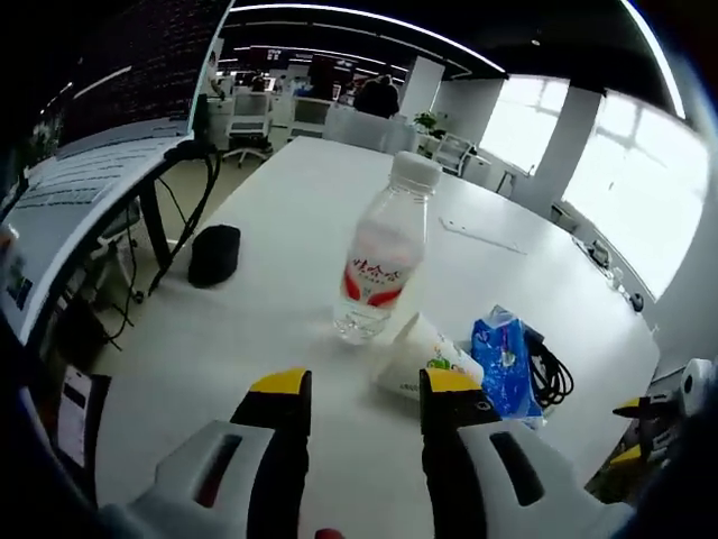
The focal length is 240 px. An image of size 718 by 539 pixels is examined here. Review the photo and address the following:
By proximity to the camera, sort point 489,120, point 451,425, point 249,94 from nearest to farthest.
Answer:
point 451,425
point 249,94
point 489,120

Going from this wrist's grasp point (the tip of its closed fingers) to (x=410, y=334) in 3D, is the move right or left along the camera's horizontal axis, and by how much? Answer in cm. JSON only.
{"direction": "right", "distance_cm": 3.7}

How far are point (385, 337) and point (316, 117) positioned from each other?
2.45 meters

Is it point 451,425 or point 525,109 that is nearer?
point 451,425

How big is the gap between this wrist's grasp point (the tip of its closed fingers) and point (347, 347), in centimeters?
10.1

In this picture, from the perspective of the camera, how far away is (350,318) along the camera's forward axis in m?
0.20

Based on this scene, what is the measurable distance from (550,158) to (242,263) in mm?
3658

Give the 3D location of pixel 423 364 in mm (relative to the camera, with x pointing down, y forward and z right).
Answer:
(73, 164, 43)

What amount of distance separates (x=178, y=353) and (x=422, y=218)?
0.24 m

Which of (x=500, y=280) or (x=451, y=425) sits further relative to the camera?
(x=500, y=280)

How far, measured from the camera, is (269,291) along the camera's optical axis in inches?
9.64

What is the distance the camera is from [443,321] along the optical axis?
282 mm

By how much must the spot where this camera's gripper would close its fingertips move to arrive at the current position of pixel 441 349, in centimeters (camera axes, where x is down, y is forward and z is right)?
(1.4, 4.9, 6.2)

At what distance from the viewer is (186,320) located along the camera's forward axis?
183 mm

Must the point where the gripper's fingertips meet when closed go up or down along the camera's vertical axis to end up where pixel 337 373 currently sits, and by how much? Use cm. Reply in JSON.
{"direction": "down", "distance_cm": 4.4}

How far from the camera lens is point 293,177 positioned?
0.50 metres

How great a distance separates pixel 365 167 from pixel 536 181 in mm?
3157

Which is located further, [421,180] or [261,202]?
[261,202]

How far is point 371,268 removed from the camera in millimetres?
172

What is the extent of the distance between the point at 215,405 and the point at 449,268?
0.37 meters

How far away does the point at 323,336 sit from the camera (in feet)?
0.73

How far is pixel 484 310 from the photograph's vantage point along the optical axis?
0.32 meters

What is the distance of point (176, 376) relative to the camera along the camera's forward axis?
140mm

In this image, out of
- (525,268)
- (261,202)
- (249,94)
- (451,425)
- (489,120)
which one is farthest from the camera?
(489,120)

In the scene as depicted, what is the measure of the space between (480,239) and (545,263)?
276 mm

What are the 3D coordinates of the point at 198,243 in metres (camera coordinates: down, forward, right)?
(-0.028, 0.223, -0.193)

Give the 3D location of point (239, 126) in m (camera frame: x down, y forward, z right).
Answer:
(-1.642, 2.118, -1.471)
